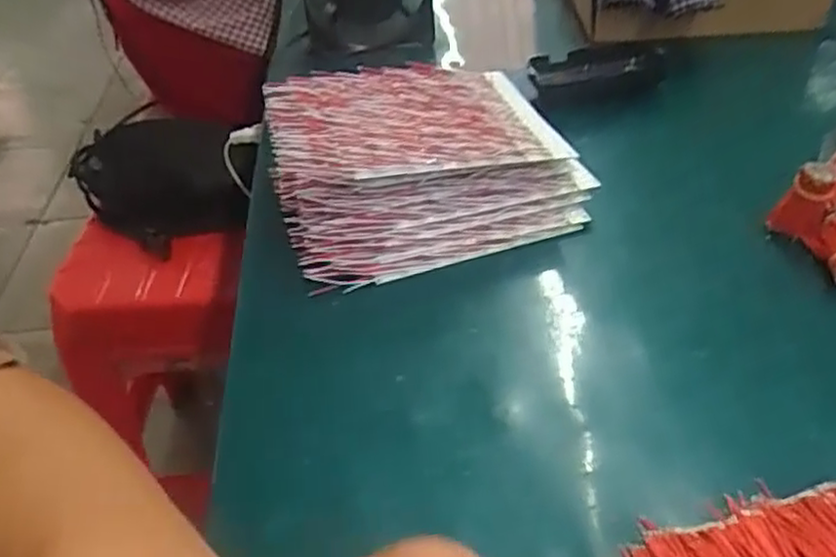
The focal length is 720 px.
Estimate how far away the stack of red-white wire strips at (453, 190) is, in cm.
49.2
